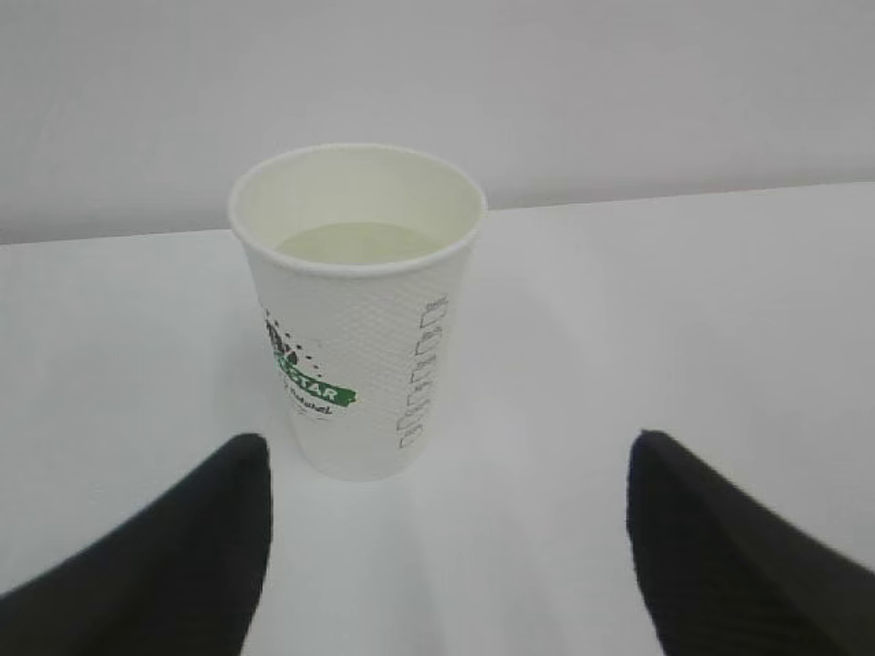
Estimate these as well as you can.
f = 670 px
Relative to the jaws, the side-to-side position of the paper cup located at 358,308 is 3 centimeters to the left.
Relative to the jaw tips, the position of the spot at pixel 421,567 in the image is lower.
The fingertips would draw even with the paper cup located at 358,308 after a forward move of 9 centimeters.
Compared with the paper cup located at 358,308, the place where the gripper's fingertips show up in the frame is lower.
